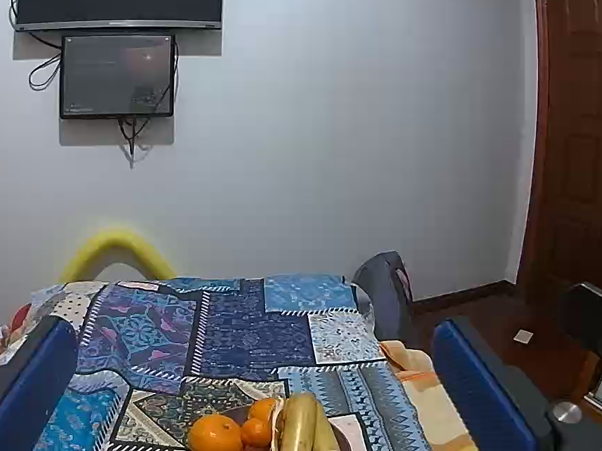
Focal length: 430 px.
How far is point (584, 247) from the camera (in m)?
1.684
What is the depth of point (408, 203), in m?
1.881
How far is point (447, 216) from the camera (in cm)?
197.2
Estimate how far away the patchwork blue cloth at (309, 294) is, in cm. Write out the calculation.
Physical size ≈ 18.2 cm
Edges: (264, 294), (352, 294)
Size in pixels = 352 - 264 = 88 px
Distance = focal length × physical size / size in pixels = 430 × 18.2 / 88 = 88.9 cm
